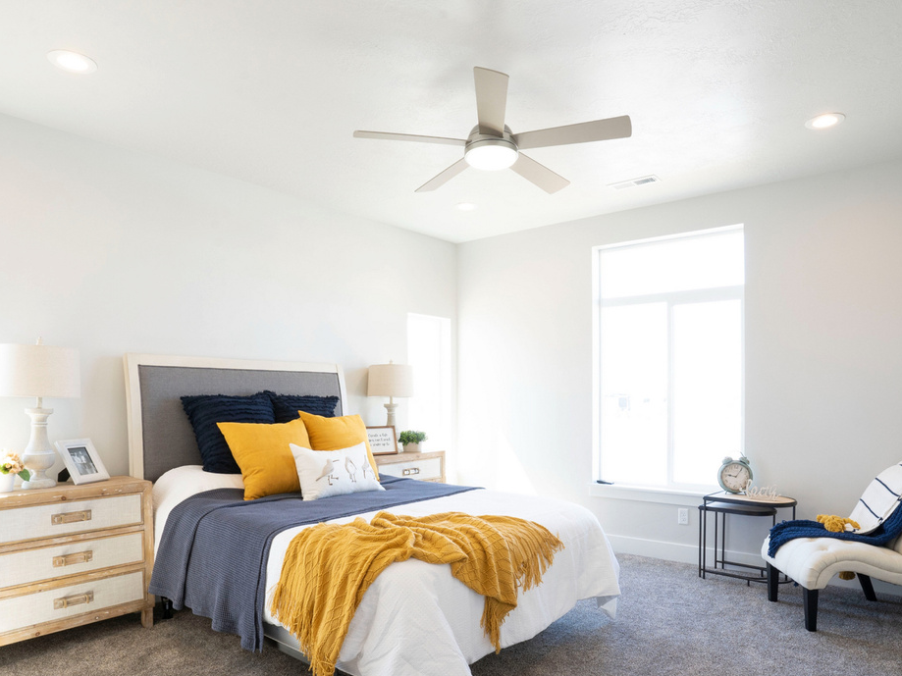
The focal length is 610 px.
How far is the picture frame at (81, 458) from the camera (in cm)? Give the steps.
Opposite edges: (54, 442), (109, 478)
True size ≈ 34.0 cm
Size in pixels = √((109 - 54)² + (478 - 442)²) = 66 px
Depth = focal length × true size / size in pixels = 610 × 34.0 / 66 = 314.2 cm
